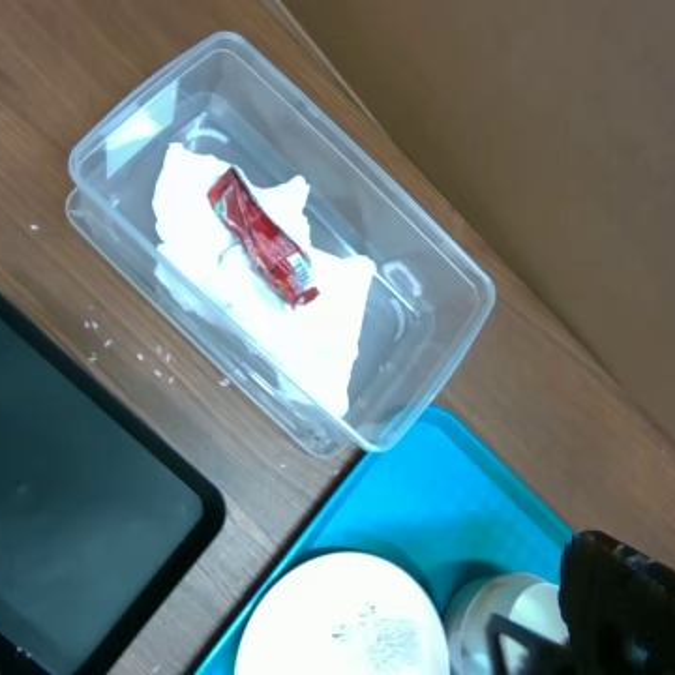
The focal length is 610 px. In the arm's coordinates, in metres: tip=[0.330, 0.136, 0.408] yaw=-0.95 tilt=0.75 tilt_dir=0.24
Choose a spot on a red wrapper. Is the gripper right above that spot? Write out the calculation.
Red wrapper: at (278, 255)
Where the gripper would land: (100, 493)
Offset right in the image ≈ 0.134 m
Offset up in the image ≈ 0.200 m
Image right, in the arm's axes = (cos(yaw), sin(yaw)) = (cos(-0.95), sin(-0.95)) = (0.582, -0.813)
Image up, in the arm's axes = (-sin(yaw), cos(yaw)) = (0.813, 0.582)
Move = offset right * image right + offset up * image up = 0.134 * (0.582, -0.813) + 0.200 * (0.813, 0.582) = (0.241, 0.007) m
New position = tip + move = (0.330, 0.136) + (0.241, 0.007) = (0.571, 0.143) m
Length of the move = sqrt(0.241^2 + 0.007^2) = 0.241 m
Lined up (within 0.02 m)? 0.241 >= 0.02, so no
